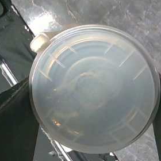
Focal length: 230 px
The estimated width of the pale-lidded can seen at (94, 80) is 6.6 centimeters.
